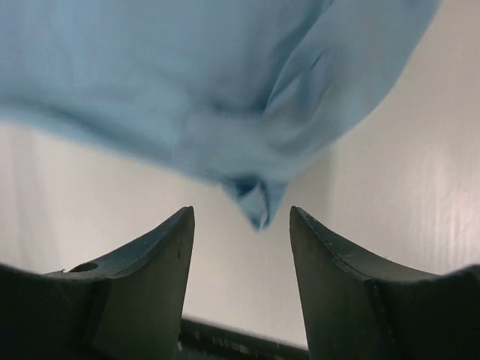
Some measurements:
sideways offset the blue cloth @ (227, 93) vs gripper Just about 14 mm left.
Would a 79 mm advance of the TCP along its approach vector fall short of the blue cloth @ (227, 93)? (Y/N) Y.
